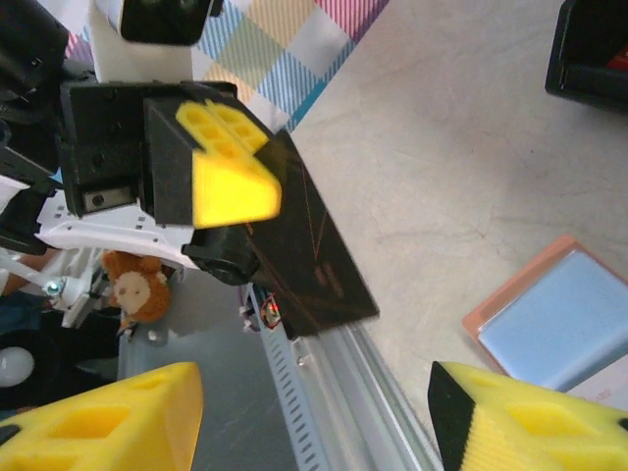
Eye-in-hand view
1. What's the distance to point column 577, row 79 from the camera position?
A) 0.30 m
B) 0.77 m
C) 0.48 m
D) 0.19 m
A
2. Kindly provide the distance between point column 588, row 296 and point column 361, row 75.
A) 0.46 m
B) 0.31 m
A
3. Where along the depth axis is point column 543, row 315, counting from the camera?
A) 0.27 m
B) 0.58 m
A
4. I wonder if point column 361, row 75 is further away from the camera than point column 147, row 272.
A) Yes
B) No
B
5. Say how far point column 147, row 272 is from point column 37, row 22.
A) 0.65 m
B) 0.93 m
A
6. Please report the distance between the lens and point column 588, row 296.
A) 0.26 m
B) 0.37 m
A
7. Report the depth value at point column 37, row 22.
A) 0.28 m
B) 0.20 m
B
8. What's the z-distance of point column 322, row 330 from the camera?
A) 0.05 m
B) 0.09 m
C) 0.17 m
C
